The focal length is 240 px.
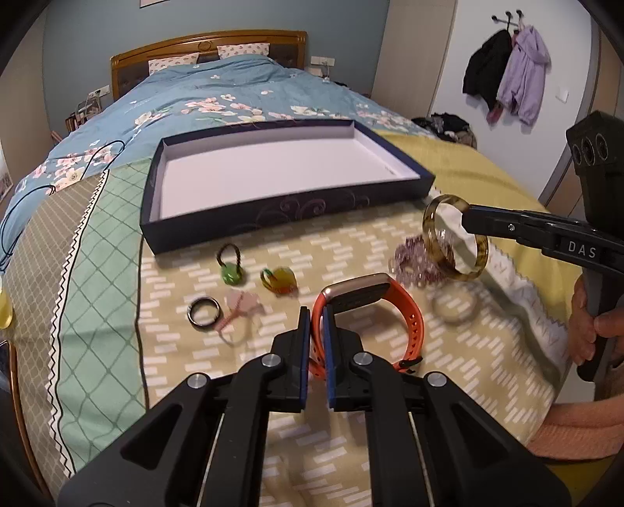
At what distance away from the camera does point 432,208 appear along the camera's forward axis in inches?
5.67

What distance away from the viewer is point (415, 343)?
4.73 inches

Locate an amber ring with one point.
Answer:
(281, 279)

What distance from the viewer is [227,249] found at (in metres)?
0.179

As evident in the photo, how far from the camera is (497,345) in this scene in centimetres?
14.3

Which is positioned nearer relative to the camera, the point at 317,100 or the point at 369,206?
the point at 369,206

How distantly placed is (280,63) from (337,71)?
0.662 m

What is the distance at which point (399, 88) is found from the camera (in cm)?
186.2

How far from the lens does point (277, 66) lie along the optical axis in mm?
1460

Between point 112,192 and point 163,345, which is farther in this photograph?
point 112,192

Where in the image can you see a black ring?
[203, 309]

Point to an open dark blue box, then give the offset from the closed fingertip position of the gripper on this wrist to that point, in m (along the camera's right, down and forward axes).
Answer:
(281, 210), offset (-0.028, -0.069, 0.068)

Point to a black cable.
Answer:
[52, 189]

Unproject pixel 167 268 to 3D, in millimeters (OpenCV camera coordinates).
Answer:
(-111, 13, 158)

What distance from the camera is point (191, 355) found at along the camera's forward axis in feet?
0.390

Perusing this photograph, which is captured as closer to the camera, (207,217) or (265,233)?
(207,217)

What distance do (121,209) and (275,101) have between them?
2.872 feet

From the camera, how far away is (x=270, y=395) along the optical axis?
0.200ft

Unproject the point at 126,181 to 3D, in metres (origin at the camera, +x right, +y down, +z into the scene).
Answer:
(-0.242, -0.089, 0.228)

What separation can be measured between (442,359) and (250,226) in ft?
0.592

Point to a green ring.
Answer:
[230, 268]

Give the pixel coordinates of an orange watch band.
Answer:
[405,307]

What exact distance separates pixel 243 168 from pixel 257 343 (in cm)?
20.5
